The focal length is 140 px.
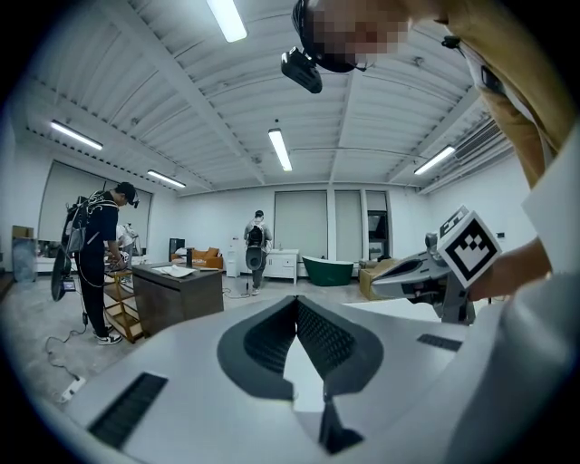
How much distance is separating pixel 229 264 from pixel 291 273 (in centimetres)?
172.1

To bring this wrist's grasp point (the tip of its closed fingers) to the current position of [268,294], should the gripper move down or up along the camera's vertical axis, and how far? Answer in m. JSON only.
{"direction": "down", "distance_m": 1.158}

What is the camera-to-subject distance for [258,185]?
12.242ft

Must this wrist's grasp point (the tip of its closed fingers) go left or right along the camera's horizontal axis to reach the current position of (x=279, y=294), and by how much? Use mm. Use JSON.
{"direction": "left", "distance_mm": 257}

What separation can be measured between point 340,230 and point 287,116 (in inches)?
116.50

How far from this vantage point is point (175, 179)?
283.5cm

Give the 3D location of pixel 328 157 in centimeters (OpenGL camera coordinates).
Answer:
(80.7, 165.9, -282.9)

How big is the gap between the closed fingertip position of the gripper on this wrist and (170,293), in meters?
1.09

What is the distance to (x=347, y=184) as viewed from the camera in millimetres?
3714

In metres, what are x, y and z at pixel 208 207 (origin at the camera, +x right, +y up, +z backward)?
(-2.723, 0.728, -4.007)

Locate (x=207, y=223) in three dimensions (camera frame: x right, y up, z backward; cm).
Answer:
(-271.4, 22.4, -396.8)

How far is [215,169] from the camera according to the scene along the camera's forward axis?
9.749 feet

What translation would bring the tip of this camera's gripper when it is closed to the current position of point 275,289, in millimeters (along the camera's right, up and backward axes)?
(-374, -1169, -2563)

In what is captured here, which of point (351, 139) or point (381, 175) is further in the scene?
point (381, 175)

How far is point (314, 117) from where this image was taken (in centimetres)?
172.6

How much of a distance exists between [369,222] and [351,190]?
1.06 m

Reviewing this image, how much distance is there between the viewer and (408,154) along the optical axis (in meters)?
2.29

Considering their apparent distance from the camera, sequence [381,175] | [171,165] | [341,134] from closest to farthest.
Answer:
[341,134]
[171,165]
[381,175]

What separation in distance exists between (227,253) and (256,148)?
9.144ft

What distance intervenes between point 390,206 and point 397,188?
0.64 meters

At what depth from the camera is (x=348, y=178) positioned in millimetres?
3571

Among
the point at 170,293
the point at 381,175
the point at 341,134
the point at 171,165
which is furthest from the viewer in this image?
the point at 381,175

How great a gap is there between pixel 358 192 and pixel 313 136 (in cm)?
225.5

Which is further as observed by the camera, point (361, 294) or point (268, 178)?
point (268, 178)

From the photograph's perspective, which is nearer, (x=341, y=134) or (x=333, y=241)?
(x=341, y=134)

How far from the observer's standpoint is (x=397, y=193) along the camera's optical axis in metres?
3.46

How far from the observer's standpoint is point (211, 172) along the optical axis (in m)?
3.09
